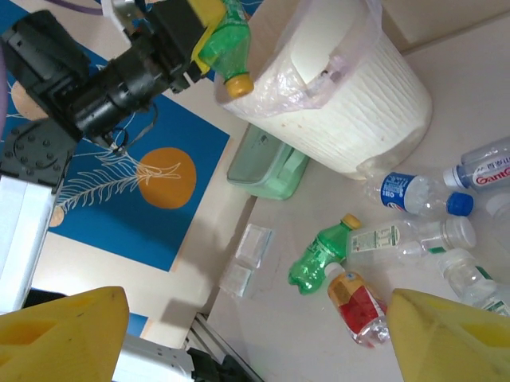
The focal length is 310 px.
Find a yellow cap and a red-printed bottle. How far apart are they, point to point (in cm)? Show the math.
Yellow cap: pixel (240, 85), depth: about 34.9 cm
Red-printed bottle: pixel (362, 309), depth: about 41.2 cm
Difference across the image: about 31.8 cm
Depth difference = 41.2 - 34.9 = 6.3 cm
Straight-line distance = sqrt(difference across the image^2 + depth difference^2) = sqrt(31.8^2 + 6.3^2) = 32.4 cm
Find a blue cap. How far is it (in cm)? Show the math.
Position in the image: (460, 203)
Edges: (458, 215), (462, 194)
Size in pixels = sqrt((462 - 458)^2 + (215 - 194)^2) = 21 px
Actual size: about 2.7 cm
Depth = focal length * actual size / size in pixels = 310 * 2.7 / 21 = 39.9 cm
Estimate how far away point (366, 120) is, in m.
0.466
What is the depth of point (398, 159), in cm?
53.0
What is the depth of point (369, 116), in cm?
46.2
